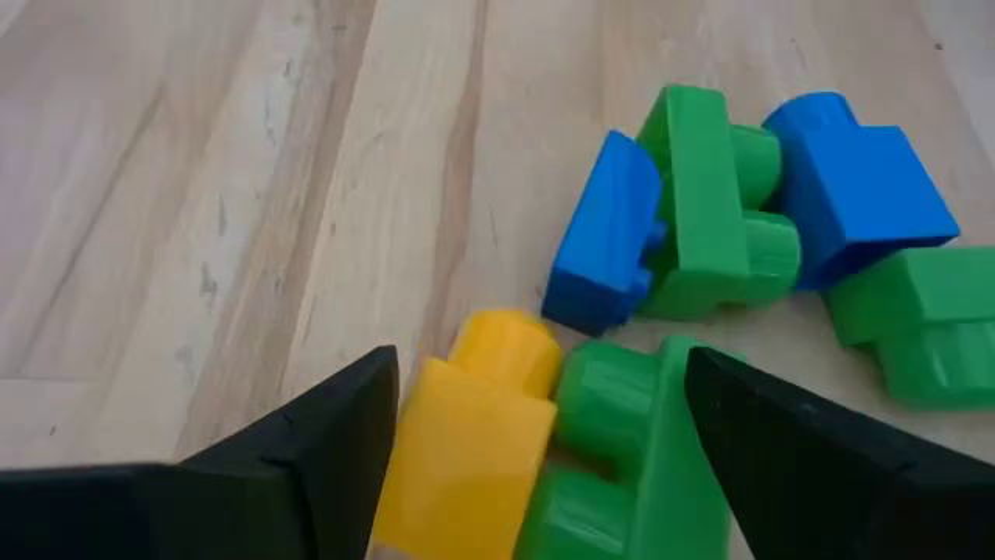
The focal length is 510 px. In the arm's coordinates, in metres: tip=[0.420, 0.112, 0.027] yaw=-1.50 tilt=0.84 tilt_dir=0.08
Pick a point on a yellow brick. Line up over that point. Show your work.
Yellow brick: at (468, 420)
Where the gripper would land: (548, 369)
Error right in the picture ~ -0.017 m
Error up in the picture ~ -0.013 m
Picture right, in the arm's axes = (cos(yaw), sin(yaw)) = (cos(-1.50), sin(-1.50)) = (0.071, -0.997)
Picture up, in the arm's axes = (-sin(yaw), cos(yaw)) = (0.997, 0.071)
Move = error right * picture right + error up * picture up = -0.017 * (0.071, -0.997) + (-0.013) * (0.997, 0.071) = (-0.014, 0.016) m
Goal = tip + move = (0.420, 0.112) + (-0.014, 0.016) = (0.406, 0.128) m
Length of the move = sqrt((-0.014)**2 + 0.016**2) = 0.021 m
Lined up before the move (within 0.02 m)? 0.021 >= 0.02, so no
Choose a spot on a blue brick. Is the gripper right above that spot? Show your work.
Blue brick: at (605, 234)
Where the gripper would land: (548, 369)
Error right in the picture ~ 0.013 m
Error up in the picture ~ 0.029 m
Picture right, in the arm's axes = (cos(yaw), sin(yaw)) = (cos(-1.50), sin(-1.50)) = (0.071, -0.997)
Picture up, in the arm's axes = (-sin(yaw), cos(yaw)) = (0.997, 0.071)
Move = error right * picture right + error up * picture up = 0.013 * (0.071, -0.997) + 0.029 * (0.997, 0.071) = (0.030, -0.011) m
Goal = tip + move = (0.420, 0.112) + (0.030, -0.011) = (0.450, 0.101) m
Length of the move = sqrt(0.030**2 + (-0.011)**2) = 0.032 m
Lined up (within 0.02 m)? 0.032 >= 0.02, so no
